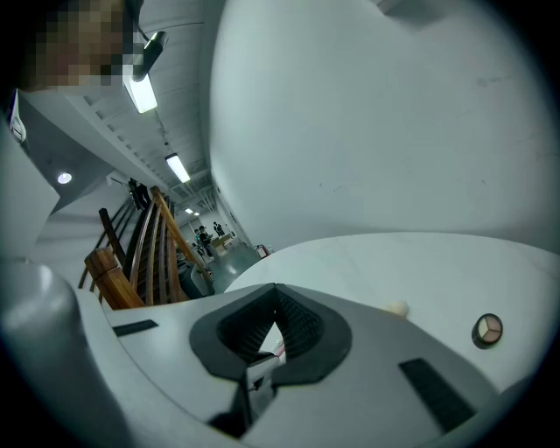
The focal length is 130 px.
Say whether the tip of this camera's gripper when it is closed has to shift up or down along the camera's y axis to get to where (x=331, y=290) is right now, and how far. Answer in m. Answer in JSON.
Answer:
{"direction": "down", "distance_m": 0.122}

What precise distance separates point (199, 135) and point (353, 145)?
8.670 ft

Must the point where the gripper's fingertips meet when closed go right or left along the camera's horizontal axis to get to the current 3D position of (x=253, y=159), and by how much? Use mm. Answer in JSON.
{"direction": "left", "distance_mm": 174}

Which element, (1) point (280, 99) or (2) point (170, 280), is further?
(2) point (170, 280)

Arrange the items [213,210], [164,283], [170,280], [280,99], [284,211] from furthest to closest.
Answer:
[213,210] → [170,280] → [164,283] → [284,211] → [280,99]

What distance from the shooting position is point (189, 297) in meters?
1.71

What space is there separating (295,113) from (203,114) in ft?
5.64

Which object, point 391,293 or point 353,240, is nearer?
point 391,293

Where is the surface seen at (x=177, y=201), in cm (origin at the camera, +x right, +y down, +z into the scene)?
(-313.1, -61.3, 350.2)

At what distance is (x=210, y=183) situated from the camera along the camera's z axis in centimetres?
367.8

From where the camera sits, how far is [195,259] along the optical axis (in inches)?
97.24

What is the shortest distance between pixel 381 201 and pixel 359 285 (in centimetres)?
25.9

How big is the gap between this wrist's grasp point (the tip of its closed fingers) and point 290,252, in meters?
0.52

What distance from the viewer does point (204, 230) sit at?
386.7 cm

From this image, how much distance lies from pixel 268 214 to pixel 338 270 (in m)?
0.92

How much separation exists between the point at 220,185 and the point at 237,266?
73.54 inches

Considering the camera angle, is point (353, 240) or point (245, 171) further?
point (245, 171)

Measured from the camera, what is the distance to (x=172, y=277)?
1450 millimetres

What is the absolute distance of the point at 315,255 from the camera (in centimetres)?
48.5

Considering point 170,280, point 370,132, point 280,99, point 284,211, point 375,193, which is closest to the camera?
point 370,132

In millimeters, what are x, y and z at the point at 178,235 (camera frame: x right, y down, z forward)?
(-2023, 292, 2323)

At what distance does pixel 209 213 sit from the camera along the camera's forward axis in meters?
4.05

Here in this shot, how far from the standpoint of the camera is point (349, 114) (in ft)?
0.94

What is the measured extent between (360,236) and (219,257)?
4305mm

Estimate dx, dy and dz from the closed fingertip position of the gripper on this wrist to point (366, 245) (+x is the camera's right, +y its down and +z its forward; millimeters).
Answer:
(288, 24, 270)

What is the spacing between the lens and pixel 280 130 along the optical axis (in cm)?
53.5

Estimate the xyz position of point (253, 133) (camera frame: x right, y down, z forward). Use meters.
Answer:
(-0.154, -0.541, 0.720)
